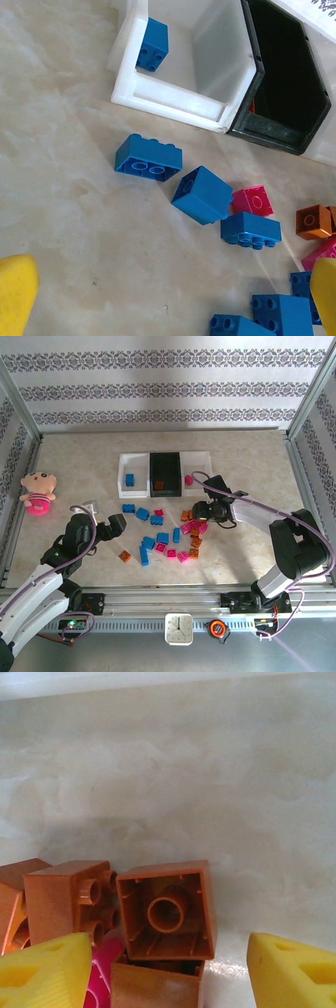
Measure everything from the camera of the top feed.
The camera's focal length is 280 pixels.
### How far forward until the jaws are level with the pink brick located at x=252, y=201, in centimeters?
Around 16.2 centimeters

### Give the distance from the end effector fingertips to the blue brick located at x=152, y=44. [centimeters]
Around 23.2 centimeters

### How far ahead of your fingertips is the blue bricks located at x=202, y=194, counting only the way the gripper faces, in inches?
Around 5.0 inches

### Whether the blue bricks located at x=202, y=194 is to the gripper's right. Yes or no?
Yes

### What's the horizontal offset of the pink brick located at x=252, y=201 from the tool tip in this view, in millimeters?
77 millimeters right

